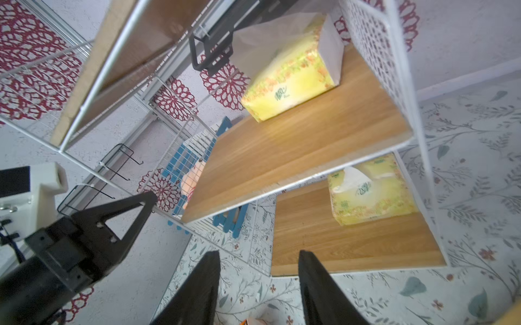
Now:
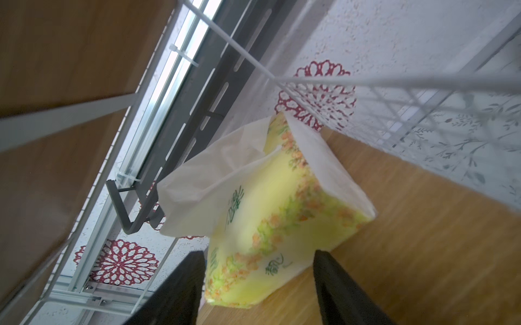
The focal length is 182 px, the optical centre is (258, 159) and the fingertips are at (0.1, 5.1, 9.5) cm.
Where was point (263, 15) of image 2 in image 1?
out of view
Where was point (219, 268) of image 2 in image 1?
[254, 84]
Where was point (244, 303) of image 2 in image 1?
[257, 115]
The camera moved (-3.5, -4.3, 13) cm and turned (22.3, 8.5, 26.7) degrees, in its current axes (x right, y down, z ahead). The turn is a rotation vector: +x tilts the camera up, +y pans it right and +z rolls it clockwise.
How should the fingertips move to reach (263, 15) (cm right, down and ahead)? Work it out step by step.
Match in image 1: out of view, so can't triangulate
Depth ≈ 20.3 cm
Right of the camera ≈ 0.6 cm
Down from the camera ≈ -15.0 cm
Offset = (right, down, depth) - fingertips = (0.6, -15.0, 20.3) - (0.1, 5.1, 9.5) = (0.5, -20.1, 10.8) cm
Would the fingertips close on that exact spot? no
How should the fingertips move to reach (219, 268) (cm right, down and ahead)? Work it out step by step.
Match in image 1: (254, 84)
Lens distortion: small, but non-square pixels can throw off triangulation
Depth ≈ 13.1 cm
Right of the camera ≈ -2.8 cm
Down from the camera ≈ 7.3 cm
Offset = (right, down, depth) - fingertips = (-2.8, 7.3, 13.1) - (0.1, 5.1, 9.5) = (-2.9, 2.2, 3.6) cm
Would the fingertips close on that exact spot? no
